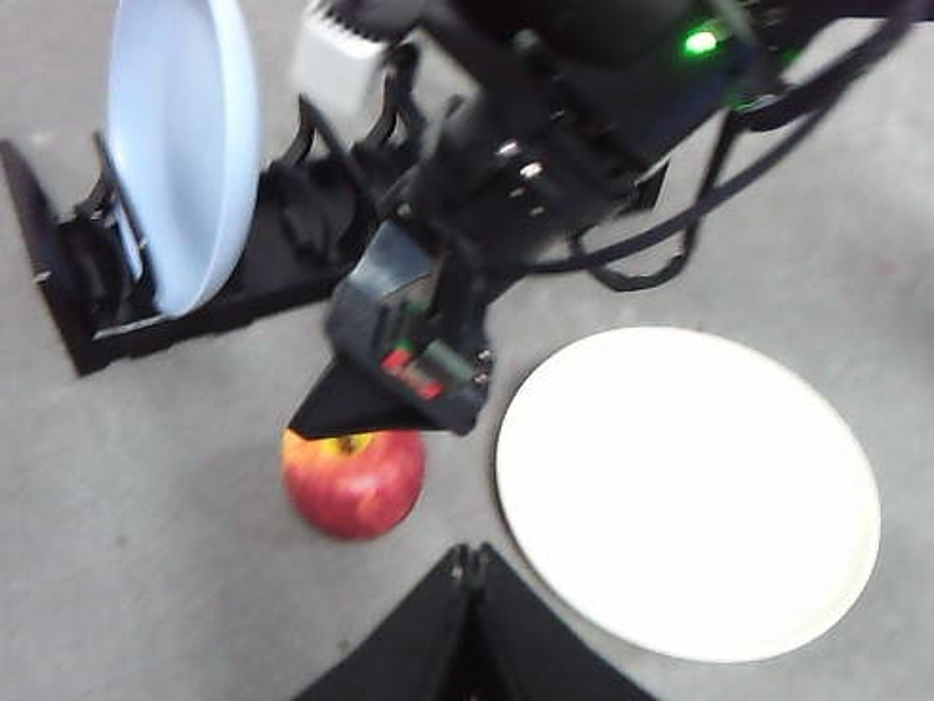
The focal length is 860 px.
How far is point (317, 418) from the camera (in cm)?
33.2
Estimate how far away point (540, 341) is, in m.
0.541
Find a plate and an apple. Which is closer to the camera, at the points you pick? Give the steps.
Plate: pixel (689, 492), depth ≈ 47.5 cm
Apple: pixel (353, 482), depth ≈ 40.3 cm
Compare the depths: 40.3 < 47.5
Answer: apple
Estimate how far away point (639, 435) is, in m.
0.496
